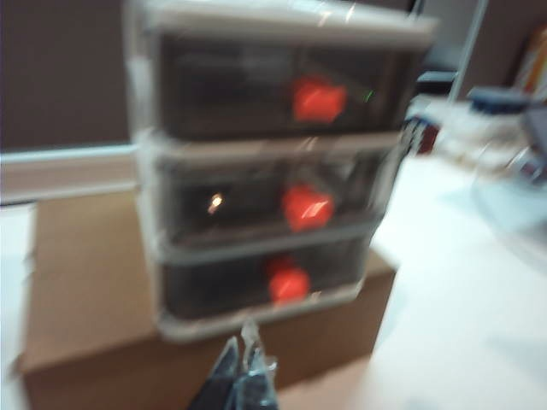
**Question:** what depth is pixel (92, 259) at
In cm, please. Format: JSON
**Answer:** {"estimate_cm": 27.2}

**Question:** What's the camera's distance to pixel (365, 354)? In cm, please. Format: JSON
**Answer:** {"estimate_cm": 33.4}

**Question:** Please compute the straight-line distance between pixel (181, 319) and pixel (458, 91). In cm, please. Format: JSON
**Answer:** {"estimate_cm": 88.6}

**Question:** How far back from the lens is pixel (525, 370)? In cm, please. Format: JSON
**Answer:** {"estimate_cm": 33.8}

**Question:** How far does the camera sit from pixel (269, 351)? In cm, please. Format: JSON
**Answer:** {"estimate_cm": 27.1}

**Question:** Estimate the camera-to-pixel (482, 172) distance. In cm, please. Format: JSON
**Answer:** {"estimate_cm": 73.4}

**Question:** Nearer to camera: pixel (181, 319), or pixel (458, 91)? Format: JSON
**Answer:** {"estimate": "pixel (181, 319)"}

